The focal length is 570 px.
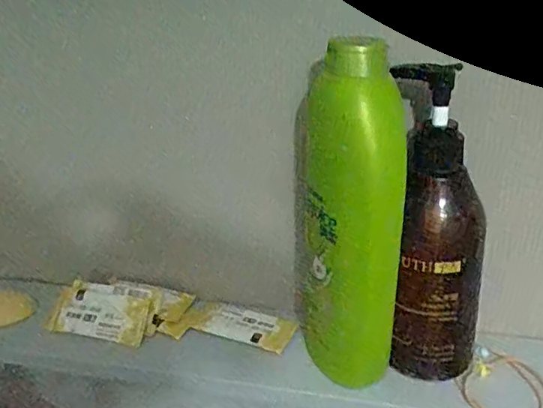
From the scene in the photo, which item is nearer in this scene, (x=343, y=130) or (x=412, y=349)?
(x=343, y=130)

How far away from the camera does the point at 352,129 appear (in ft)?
0.950

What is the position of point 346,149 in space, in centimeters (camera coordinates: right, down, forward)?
(3.9, -2.8, 29.4)

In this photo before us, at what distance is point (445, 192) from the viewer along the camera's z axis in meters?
0.320

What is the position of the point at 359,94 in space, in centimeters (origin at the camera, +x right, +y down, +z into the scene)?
(4.4, -5.5, 28.5)

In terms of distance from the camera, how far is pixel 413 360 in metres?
0.346

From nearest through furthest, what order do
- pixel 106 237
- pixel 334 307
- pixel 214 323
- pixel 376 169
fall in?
pixel 376 169
pixel 334 307
pixel 214 323
pixel 106 237

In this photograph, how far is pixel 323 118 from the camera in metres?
0.300

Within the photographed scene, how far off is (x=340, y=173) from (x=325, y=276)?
68 mm

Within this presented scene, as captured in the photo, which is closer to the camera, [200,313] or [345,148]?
[345,148]

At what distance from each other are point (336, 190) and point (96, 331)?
218 mm

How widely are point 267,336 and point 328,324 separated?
0.218ft

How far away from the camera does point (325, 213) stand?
1.027 feet

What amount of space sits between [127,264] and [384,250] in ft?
0.960

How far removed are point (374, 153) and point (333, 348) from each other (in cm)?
12.9

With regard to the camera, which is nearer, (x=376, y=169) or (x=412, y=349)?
(x=376, y=169)

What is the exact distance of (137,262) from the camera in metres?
0.529

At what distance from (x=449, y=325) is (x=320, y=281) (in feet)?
0.263

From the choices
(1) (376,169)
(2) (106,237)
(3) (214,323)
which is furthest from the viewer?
(2) (106,237)

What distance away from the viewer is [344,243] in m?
0.309

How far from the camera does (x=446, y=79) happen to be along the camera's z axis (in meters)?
0.300

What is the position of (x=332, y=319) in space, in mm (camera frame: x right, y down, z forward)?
(37, 69, 340)

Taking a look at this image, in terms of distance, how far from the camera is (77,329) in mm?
412
